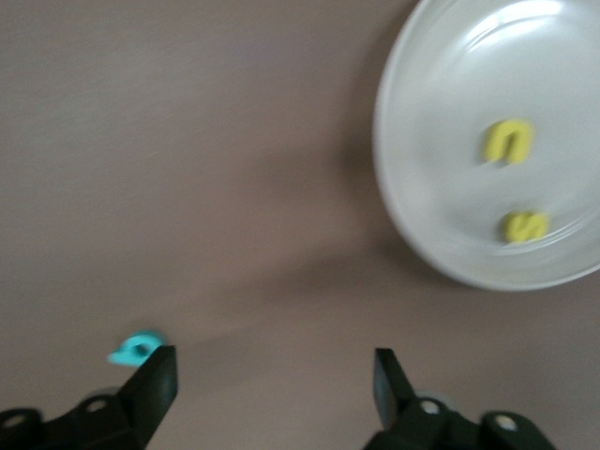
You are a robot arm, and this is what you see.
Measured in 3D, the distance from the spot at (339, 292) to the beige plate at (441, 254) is 71 millimeters.
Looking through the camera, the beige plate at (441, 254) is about 232 millimeters away.
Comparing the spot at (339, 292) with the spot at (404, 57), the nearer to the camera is the spot at (404, 57).
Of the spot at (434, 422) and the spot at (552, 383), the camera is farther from the spot at (552, 383).
